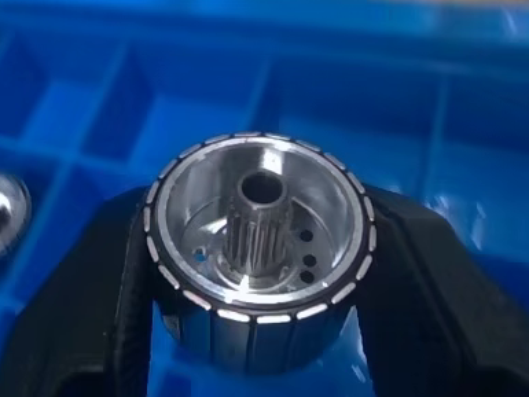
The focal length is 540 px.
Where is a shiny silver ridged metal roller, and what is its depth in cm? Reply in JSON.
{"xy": [260, 224], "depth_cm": 8.0}
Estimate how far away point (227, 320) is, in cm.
7.6
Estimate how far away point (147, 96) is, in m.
0.218
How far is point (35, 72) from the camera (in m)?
0.238
